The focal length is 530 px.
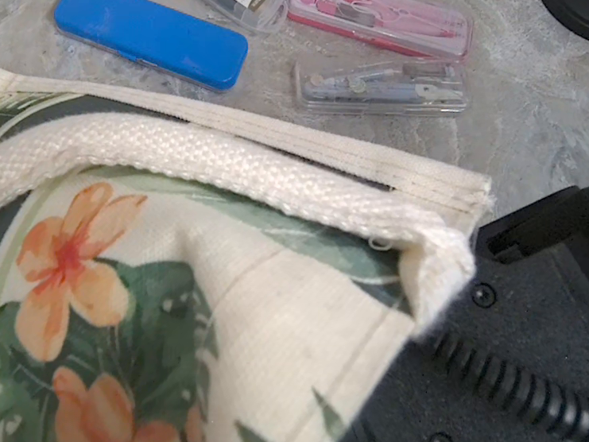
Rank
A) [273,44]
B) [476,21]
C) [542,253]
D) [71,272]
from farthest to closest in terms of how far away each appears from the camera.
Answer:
[476,21], [273,44], [542,253], [71,272]

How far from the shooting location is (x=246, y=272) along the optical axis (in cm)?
9.9

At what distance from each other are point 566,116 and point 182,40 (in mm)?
322

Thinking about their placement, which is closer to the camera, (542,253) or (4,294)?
(4,294)

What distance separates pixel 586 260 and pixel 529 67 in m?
0.370

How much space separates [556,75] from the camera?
481 millimetres

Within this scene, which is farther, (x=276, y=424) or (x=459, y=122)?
(x=459, y=122)

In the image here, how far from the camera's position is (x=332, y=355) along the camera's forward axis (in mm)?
86

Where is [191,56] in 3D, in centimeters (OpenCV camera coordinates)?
(-8.4, -12.3, 40.9)

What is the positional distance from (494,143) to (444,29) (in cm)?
9.9

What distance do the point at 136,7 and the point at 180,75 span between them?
69 millimetres

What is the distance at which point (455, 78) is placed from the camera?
448mm

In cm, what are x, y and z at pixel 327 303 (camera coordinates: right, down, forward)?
(0.5, 1.3, 9.3)

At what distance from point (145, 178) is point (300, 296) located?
55mm

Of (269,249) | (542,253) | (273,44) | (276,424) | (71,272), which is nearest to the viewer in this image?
(276,424)

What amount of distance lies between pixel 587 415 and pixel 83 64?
38.4cm

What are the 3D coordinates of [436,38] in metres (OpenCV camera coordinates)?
(0.116, -0.144, 0.452)

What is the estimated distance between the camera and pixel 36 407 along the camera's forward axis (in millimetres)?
115

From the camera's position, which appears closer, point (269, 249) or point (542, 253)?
point (269, 249)

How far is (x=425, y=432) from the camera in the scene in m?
0.143

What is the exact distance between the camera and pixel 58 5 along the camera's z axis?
401 mm

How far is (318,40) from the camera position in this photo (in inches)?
17.58

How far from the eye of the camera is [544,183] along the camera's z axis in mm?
441
